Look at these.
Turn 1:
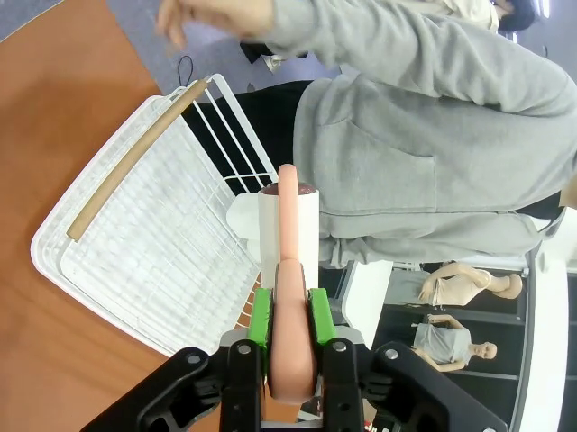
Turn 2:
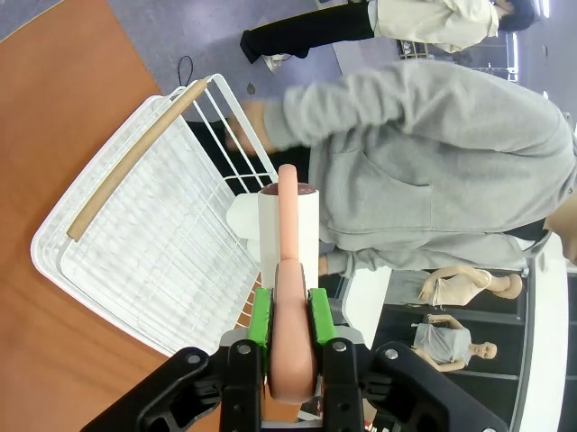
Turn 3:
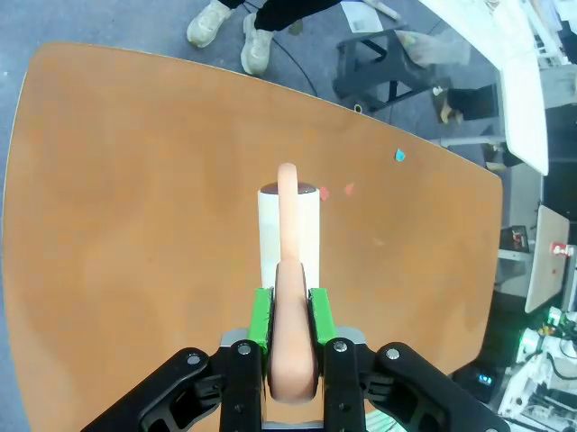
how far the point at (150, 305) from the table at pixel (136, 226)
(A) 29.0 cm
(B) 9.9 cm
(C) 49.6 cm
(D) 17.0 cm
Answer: (B)
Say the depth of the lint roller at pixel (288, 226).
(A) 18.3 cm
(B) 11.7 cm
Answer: (A)
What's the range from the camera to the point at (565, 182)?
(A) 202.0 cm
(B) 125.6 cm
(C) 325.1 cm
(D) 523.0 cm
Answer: (C)
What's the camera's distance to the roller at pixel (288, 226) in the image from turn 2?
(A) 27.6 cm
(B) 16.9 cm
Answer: (B)
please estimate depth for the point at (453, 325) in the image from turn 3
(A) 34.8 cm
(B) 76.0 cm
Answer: (B)
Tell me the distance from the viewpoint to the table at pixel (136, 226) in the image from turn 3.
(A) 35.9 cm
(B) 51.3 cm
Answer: (A)
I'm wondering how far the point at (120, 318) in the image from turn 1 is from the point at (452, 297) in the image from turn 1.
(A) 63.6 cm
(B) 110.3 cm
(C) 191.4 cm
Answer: (C)
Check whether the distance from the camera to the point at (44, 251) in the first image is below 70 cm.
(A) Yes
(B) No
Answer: (A)
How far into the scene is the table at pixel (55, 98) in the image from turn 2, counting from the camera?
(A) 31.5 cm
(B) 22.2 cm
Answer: (A)
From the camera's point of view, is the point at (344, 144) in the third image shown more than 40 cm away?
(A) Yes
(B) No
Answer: (A)
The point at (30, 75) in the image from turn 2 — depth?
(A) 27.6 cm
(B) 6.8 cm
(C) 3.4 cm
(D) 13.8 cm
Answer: (A)
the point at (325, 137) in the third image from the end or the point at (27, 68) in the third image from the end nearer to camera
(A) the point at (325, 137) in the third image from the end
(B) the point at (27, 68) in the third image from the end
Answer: (B)
